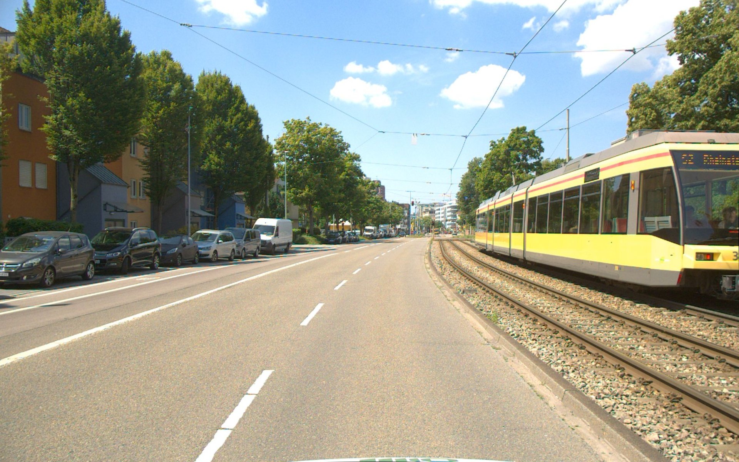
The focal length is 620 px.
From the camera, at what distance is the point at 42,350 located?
770 cm

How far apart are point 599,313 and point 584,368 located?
5517mm

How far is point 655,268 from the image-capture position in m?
12.2

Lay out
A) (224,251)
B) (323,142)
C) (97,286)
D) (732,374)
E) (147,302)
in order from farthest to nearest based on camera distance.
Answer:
(323,142) → (224,251) → (97,286) → (147,302) → (732,374)

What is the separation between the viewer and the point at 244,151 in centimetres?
5107

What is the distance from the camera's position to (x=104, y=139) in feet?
95.0

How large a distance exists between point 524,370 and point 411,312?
4.63 meters

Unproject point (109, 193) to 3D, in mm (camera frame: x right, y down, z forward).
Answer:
(-14711, -1761, 34359)

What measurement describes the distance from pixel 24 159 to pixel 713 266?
3125 centimetres

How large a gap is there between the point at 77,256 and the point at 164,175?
19.8 metres

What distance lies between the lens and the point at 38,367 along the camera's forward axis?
22.0 ft

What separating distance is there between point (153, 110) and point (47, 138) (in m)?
6.86

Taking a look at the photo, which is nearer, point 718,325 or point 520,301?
point 718,325

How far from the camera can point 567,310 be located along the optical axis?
1247 centimetres

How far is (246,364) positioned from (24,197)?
95.5ft

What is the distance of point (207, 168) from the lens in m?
49.0

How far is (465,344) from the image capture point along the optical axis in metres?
8.46

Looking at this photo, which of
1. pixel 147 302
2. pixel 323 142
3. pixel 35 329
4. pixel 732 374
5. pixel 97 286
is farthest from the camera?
pixel 323 142

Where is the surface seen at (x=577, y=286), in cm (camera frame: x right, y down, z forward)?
(560, 157, 1724)

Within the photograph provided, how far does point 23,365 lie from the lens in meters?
6.89

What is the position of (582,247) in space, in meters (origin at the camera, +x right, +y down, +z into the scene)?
(5.51, 0.52, 16.56)

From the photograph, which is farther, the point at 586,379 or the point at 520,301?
the point at 520,301

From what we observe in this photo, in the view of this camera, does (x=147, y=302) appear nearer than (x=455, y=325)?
No
